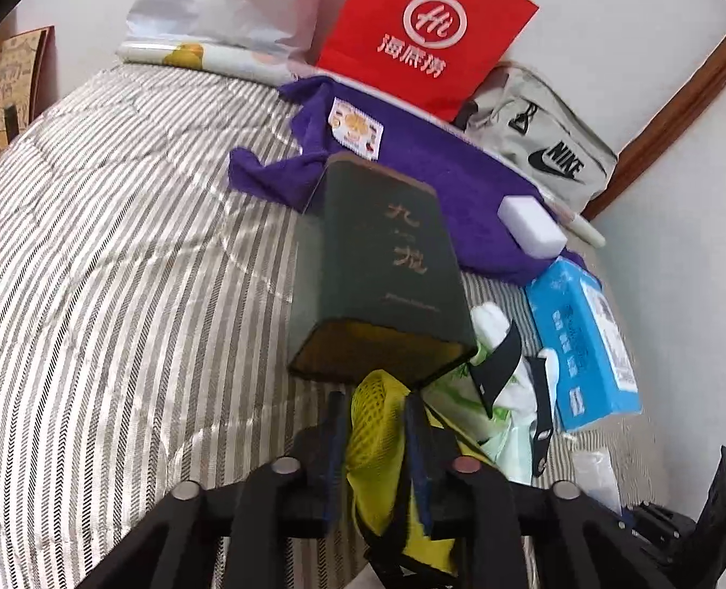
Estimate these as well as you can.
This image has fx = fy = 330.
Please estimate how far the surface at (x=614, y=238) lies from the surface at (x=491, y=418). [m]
0.772m
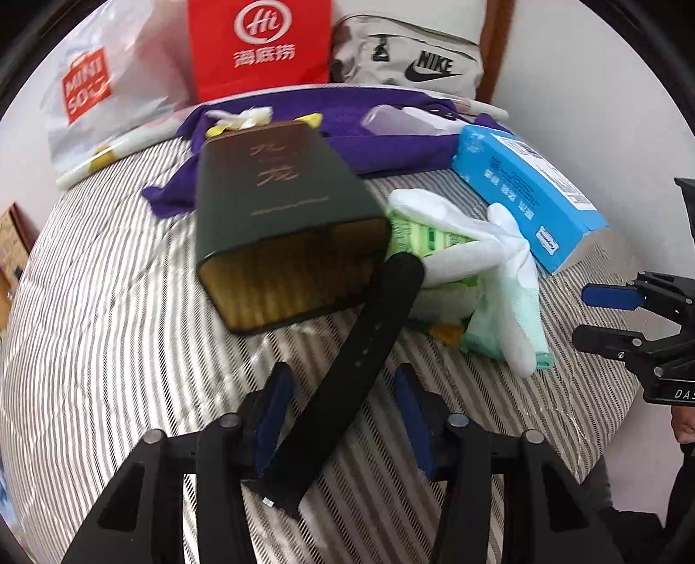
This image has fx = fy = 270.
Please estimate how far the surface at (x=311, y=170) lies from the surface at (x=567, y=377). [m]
0.204m
